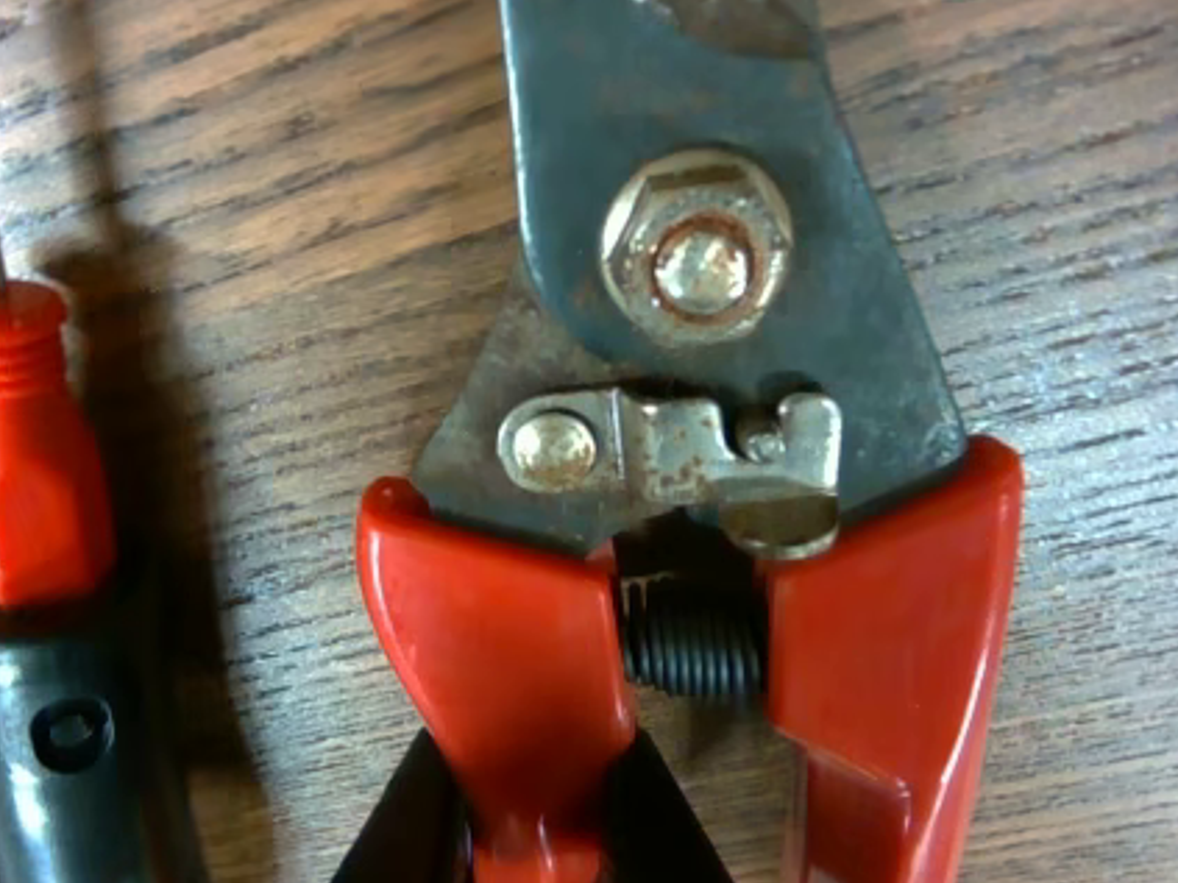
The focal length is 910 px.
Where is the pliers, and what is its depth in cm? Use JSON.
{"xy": [703, 508], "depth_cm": 7.3}
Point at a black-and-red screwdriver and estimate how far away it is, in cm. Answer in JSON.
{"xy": [34, 603], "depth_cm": 7.0}
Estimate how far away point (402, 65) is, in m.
0.066
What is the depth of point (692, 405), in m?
0.065
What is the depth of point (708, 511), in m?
0.073
